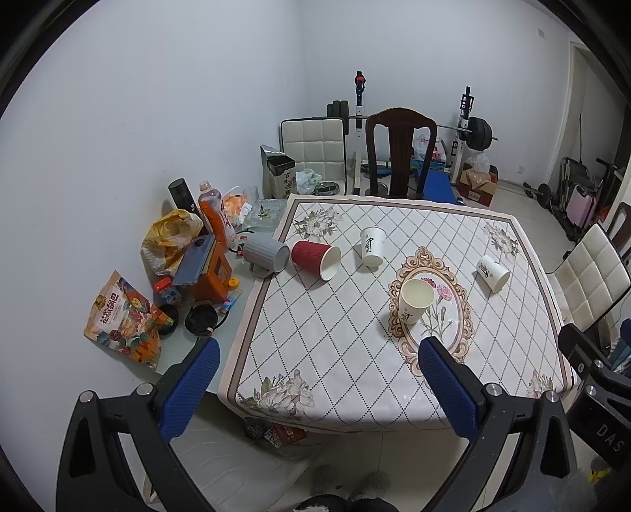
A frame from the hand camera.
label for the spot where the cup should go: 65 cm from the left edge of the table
**Would the snack bag at x=122, y=318 be more than 90 centimetres from the camera in this shot?**
No

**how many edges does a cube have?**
a cube has 12 edges.

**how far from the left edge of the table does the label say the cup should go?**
the label says 65 cm from the left edge.

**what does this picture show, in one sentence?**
it's a wide-angle view of black robot grippers in front of a cloth-covered table with a handful of cups, in a room with chairs and weightlifting gear.

**Who's closer to the camera, the red cup at x=315, y=258 or point x=415, y=98?**
red cup at x=315, y=258

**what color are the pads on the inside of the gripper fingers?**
dark blue

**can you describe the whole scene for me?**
a table with a patterned cloth has several cups on it, and packets, bottles and other odds and ends are crowded along its left side by the wall. black robot grippers reach in from the bottom of the view. behind the table there are chairs and a barbell on a rack in a white-walled room.

